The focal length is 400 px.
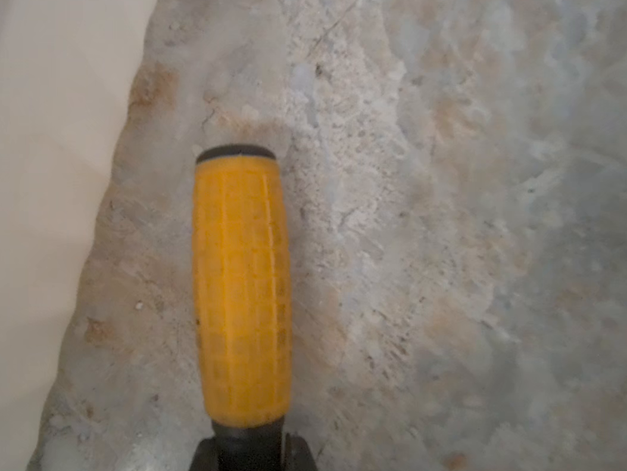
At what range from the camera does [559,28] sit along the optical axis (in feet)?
0.367

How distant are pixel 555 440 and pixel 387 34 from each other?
0.102 meters

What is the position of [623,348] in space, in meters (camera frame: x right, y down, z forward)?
(0.072, 0.025, 0.106)

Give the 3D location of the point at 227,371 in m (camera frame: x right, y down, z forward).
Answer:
(-0.018, 0.025, 0.079)

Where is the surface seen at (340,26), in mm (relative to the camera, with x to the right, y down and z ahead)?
(7, -53, 110)

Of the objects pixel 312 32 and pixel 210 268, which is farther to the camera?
pixel 312 32

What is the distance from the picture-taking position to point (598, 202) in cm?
10.9

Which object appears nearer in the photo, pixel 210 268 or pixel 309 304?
pixel 210 268

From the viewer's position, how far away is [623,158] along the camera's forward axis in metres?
0.110

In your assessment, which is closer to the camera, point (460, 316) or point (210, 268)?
point (210, 268)

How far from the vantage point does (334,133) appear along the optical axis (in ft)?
0.351

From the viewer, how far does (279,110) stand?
10.7cm

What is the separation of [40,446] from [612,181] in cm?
15.7

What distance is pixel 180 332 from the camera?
10.0 centimetres

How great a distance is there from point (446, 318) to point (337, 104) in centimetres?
5.8

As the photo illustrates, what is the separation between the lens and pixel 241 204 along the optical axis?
83 mm

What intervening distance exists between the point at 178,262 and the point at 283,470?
2.02 inches

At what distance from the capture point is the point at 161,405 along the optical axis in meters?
0.099

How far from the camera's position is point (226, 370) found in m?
0.079

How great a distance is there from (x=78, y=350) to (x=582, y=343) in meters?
0.125
